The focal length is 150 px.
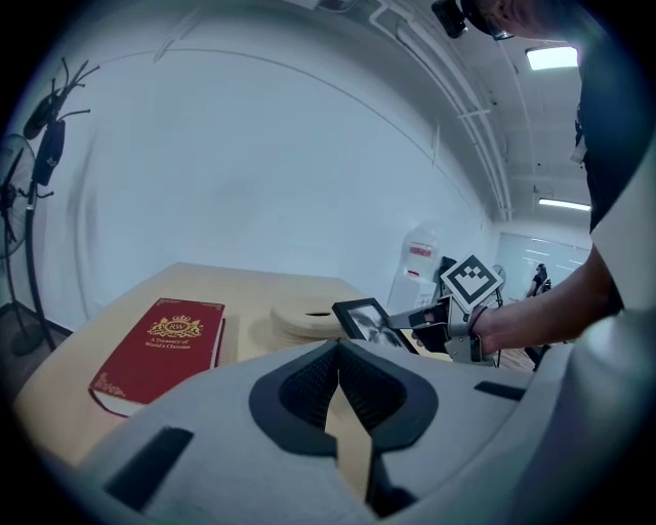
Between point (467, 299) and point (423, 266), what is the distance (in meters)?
1.24

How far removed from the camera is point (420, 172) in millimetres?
1283

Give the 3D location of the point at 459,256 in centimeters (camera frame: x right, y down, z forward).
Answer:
(204.5, -9.1, 205.0)

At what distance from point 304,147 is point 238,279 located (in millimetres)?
833

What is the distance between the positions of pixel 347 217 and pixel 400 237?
1.906ft

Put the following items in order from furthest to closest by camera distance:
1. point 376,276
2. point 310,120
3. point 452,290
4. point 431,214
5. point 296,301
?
point 431,214 → point 376,276 → point 310,120 → point 296,301 → point 452,290

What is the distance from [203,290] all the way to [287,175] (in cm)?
72.2

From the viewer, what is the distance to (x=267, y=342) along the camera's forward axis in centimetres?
31.3

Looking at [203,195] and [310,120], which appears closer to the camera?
[203,195]

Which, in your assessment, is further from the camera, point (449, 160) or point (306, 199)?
point (449, 160)

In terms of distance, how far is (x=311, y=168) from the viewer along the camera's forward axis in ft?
2.79

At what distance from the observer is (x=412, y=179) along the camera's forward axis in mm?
1247

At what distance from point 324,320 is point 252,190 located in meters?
0.79

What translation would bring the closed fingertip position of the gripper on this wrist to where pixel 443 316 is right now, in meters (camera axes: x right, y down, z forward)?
(0.159, 0.027, 0.084)

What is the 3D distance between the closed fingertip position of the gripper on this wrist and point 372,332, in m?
0.16

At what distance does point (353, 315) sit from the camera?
0.25 metres

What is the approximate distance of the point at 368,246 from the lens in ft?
3.84

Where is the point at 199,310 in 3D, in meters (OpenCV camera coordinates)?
(-0.291, 0.105, 0.273)

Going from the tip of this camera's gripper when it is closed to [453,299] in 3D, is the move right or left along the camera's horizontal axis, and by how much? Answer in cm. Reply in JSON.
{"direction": "right", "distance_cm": 16.0}

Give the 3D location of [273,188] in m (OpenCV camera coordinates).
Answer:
(-0.324, -0.417, 0.787)

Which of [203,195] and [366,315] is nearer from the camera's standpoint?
[366,315]

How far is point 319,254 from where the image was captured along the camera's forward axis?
3.297 feet

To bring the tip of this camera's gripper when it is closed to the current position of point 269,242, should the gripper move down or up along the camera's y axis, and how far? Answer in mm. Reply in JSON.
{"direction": "up", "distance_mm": 169}

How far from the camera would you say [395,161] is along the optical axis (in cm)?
111.7

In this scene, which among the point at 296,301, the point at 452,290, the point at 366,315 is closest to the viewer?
the point at 452,290

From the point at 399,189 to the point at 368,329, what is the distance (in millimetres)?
1316

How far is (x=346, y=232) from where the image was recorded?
1.06 meters
